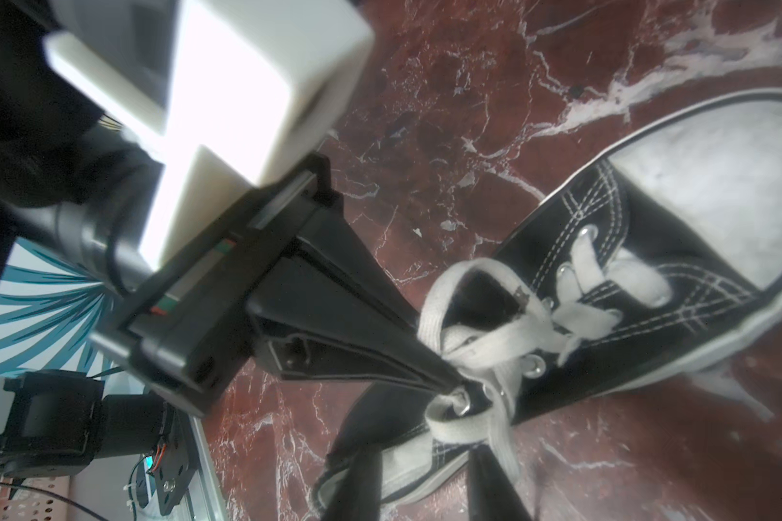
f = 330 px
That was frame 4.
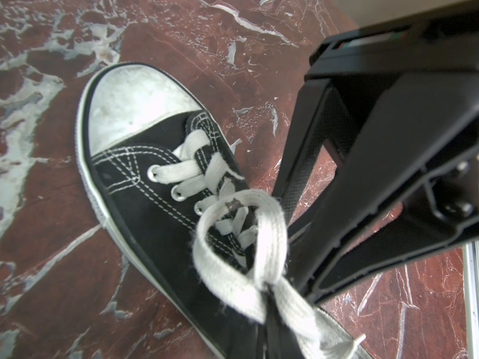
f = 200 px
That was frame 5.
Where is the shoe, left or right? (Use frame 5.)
left
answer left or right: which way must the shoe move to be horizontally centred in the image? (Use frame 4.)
left
